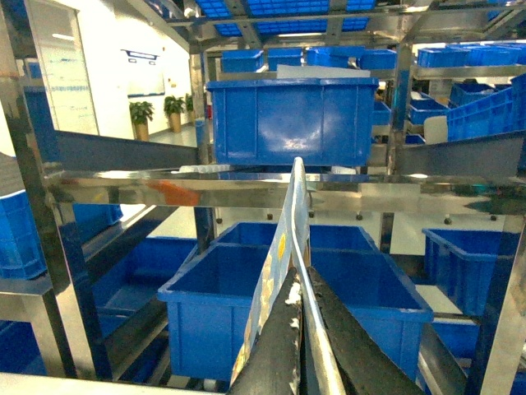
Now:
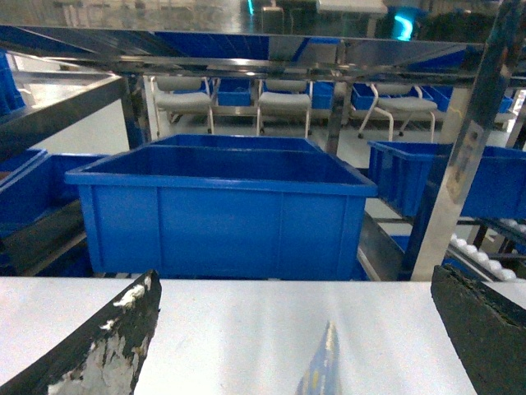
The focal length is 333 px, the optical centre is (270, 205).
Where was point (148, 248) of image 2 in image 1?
[221, 357]
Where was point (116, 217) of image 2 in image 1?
[195, 329]
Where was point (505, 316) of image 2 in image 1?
on the gripper
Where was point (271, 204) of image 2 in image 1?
hidden
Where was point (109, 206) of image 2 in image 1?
[191, 320]
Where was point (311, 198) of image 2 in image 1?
[368, 320]
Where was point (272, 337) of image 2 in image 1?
out of view
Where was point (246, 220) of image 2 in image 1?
hidden
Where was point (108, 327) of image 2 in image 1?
on the gripper
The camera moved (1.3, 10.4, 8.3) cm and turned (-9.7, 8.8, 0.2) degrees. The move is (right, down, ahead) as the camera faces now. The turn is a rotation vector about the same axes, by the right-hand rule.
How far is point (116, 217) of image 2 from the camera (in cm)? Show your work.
Match in image 1: (195, 329)
Lens distortion: small
With the camera's turn undone = (195, 329) rotated by (9.7, -8.8, -0.2) degrees = (144, 273)
Parallax in y = 273 − 217 = 56 px
Pixels from centre = 273 − 205 = 68 px
Depth = (focal length × move down − pixels from centre × move ahead) / parallax = (333 × 10.4 − 68 × 8.3) / 56 = (3463.2 − 564.4) / 56 = 2898.8 / 56 = 51.8 cm
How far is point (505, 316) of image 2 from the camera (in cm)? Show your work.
Match in image 1: it moves with the camera, so can't triangulate
Estimated depth ≈ 7.6 cm
